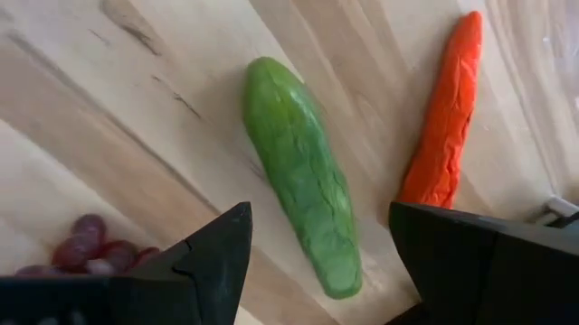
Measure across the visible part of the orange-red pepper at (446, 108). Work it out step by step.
Physical size ≈ 2.3 cm
Edge pixels: (429, 103), (471, 117)
Apparent size = √((471 - 429)² + (117 - 103)²) = 44 px
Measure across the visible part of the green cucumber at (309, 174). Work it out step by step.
Physical size ≈ 3.4 cm
Edge pixels: (274, 188), (337, 165)
Apparent size = √((337 - 274)² + (188 - 165)²) = 67 px
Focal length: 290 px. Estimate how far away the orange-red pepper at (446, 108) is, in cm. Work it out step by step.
Depth = focal length · physical size / apparent size = 290 · 2.3 / 44 = 15.2 cm
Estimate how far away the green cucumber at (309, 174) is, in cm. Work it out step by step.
Depth = focal length · physical size / apparent size = 290 · 3.4 / 67 = 14.7 cm
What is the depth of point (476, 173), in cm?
20.3
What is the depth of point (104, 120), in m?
0.154
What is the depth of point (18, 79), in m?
0.141
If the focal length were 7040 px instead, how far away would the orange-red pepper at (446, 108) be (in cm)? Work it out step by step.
Depth = focal length · physical size / apparent size = 7040 · 2.3 / 44 = 368.0 cm
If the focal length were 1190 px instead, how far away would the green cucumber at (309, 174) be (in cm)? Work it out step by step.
Depth = focal length · physical size / apparent size = 1190 · 3.4 / 67 = 60.4 cm
